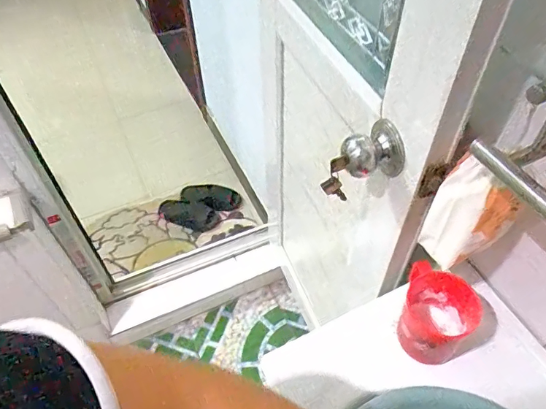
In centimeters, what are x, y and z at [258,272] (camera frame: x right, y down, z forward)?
(-4.6, 21.7, 140.5)

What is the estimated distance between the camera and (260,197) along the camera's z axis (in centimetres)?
146.0

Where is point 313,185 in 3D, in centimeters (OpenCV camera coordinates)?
(12.8, -5.9, 137.6)

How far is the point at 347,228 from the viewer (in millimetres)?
1389

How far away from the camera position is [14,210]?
935mm

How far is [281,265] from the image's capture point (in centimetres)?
141.1

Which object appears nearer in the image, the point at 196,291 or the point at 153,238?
the point at 196,291

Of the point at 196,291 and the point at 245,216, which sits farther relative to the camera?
the point at 245,216

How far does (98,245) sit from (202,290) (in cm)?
52.3

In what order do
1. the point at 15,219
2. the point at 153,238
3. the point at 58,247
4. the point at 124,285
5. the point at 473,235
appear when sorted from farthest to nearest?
the point at 153,238 > the point at 124,285 > the point at 58,247 > the point at 15,219 > the point at 473,235

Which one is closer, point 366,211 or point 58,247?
point 58,247

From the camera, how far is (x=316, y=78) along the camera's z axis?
1.196 metres

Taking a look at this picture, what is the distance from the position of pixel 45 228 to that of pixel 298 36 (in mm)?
767

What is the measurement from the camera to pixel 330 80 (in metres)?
1.209

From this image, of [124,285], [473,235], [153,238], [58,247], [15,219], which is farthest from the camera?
[153,238]

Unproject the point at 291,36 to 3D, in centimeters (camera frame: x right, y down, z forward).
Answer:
(4.7, -42.3, 110.2)

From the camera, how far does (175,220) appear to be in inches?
67.19

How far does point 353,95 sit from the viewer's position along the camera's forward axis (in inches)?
49.00

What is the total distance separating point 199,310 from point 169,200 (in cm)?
53.4

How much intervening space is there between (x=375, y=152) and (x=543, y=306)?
0.307 m

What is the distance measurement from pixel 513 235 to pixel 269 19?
0.768 m

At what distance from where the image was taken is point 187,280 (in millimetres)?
1386

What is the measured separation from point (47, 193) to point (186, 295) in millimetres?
528
